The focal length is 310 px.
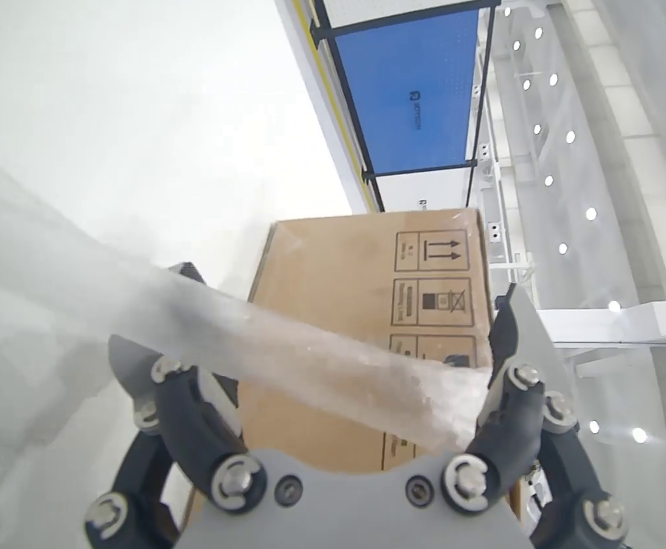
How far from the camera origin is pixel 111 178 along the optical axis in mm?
136

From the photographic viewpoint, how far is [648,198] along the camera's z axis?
14.146 feet

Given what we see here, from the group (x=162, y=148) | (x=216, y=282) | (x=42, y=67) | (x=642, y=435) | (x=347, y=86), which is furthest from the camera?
(x=642, y=435)

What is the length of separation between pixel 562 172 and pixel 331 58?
18.388 feet

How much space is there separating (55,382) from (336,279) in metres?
0.151

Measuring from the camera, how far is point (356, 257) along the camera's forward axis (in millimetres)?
221

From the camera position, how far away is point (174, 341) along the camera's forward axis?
82mm

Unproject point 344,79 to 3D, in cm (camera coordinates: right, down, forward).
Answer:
(8.3, -147.8, 231.7)

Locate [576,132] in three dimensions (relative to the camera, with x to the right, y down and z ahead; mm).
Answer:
(4508, -2658, 5318)

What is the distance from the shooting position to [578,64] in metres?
5.142

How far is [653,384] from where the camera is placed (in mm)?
4360

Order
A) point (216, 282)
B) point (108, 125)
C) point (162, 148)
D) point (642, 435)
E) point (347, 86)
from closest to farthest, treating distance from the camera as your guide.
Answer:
1. point (108, 125)
2. point (162, 148)
3. point (216, 282)
4. point (347, 86)
5. point (642, 435)

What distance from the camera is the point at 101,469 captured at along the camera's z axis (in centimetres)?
12.7

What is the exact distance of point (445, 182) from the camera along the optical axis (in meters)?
3.170

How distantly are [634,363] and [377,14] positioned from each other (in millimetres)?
6465

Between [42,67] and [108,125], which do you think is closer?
[42,67]

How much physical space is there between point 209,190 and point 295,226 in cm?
7.5

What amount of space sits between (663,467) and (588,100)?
20.506ft

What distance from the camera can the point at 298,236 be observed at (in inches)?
9.65

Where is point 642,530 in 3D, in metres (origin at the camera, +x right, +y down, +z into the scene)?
(4.777, 4.017, 4.008)

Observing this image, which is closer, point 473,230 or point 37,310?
point 37,310

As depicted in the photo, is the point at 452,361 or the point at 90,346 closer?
the point at 90,346

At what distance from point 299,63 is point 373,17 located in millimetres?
607
